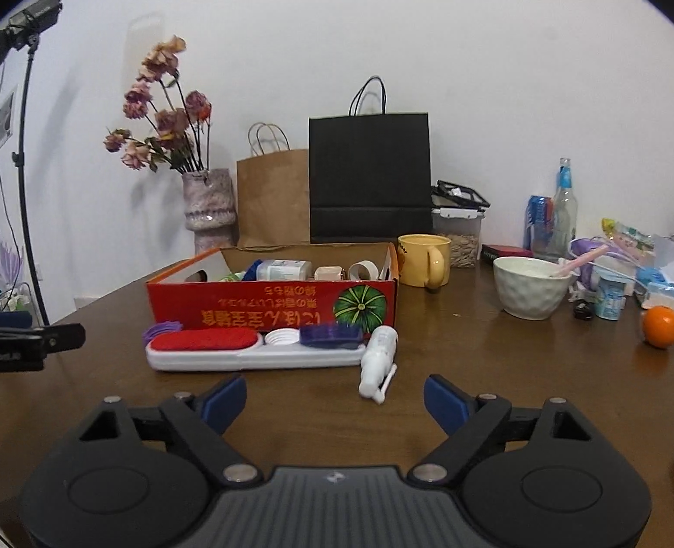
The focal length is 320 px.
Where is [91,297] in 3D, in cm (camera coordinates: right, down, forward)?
(-104.9, 7.3, 108.6)

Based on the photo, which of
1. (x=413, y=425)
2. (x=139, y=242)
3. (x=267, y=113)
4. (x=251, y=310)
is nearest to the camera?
(x=413, y=425)

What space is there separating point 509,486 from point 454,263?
65.0 centimetres

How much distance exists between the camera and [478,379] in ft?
0.896

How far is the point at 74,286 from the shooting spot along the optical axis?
1.101 meters

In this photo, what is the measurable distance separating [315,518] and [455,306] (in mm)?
447

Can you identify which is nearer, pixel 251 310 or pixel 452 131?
pixel 251 310

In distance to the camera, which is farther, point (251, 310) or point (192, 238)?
point (192, 238)

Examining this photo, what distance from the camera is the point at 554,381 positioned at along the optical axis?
9.91 inches

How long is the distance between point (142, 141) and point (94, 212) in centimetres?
37.0

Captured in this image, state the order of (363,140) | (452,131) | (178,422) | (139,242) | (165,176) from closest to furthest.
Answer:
(178,422)
(363,140)
(452,131)
(165,176)
(139,242)

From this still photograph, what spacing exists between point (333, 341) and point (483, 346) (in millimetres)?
170

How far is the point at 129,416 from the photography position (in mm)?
68

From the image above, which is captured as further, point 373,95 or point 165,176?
point 165,176

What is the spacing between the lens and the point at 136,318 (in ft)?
1.502

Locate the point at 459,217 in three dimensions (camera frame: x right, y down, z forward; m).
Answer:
(0.246, -0.118, 0.616)

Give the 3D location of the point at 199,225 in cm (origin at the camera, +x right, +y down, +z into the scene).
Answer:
(-33.4, -12.4, 73.6)

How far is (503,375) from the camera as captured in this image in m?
0.273

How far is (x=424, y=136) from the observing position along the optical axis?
0.589 metres

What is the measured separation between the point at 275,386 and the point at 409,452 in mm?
140

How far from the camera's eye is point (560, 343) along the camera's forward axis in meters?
0.320

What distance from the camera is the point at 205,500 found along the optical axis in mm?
42

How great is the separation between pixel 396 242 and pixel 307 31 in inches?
23.66
